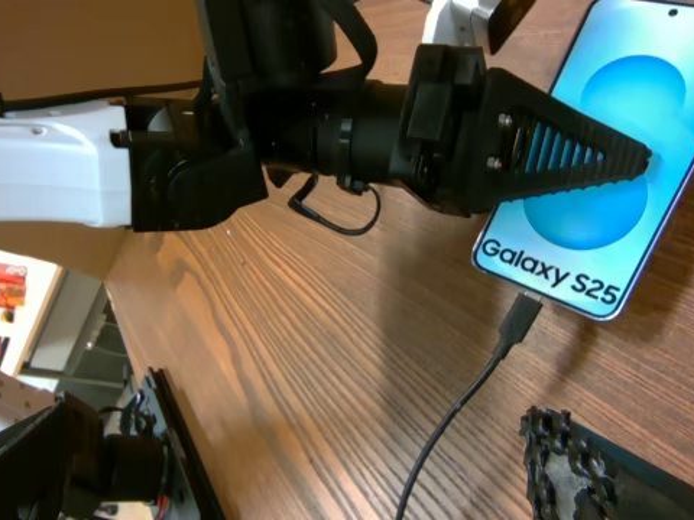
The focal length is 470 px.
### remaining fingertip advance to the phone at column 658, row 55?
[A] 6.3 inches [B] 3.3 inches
[A]

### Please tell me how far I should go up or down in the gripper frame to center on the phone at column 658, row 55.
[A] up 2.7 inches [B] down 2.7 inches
[A]

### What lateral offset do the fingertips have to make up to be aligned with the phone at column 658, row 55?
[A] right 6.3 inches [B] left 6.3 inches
[A]

